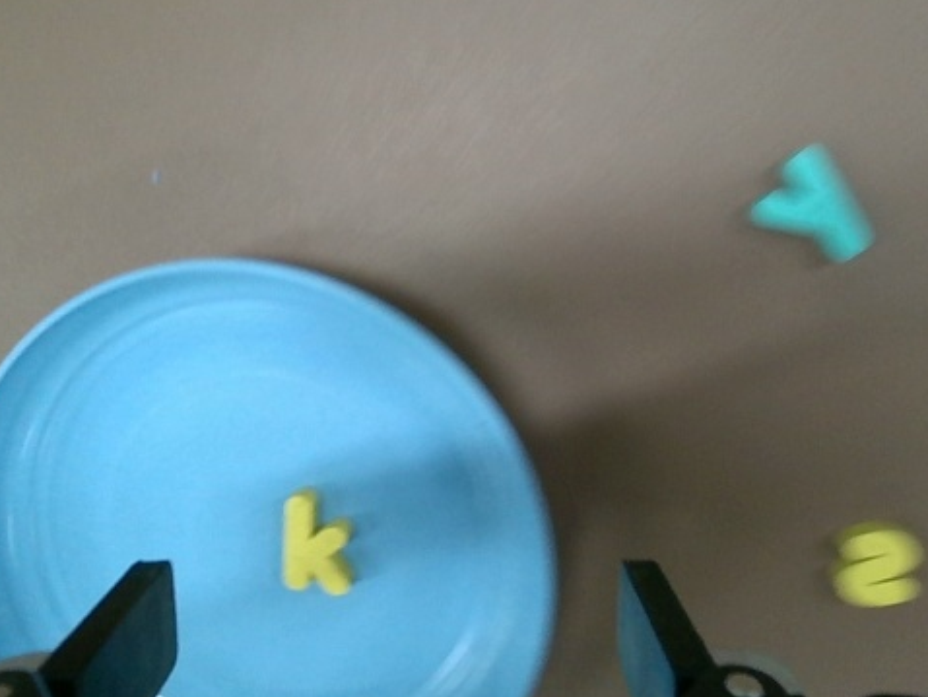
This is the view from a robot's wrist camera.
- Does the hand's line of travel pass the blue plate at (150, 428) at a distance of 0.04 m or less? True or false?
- False.
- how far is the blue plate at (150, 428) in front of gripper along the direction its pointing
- Still 91 mm.
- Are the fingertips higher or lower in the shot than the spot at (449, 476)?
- The fingertips are lower in the shot.
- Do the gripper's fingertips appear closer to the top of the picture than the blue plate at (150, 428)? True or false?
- False.
